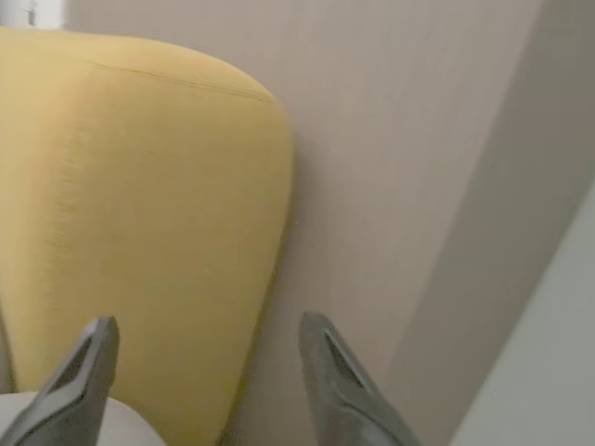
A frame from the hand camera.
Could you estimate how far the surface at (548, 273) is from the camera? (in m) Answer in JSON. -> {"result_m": 0.591}
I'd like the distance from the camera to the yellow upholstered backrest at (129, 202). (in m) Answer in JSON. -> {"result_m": 0.427}
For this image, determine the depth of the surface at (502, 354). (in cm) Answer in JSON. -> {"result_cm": 62.1}
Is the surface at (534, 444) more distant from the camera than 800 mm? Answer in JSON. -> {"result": false}
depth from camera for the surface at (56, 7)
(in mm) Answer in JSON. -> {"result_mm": 1615}
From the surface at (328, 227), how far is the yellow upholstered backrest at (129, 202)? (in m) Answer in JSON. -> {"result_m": 0.227}
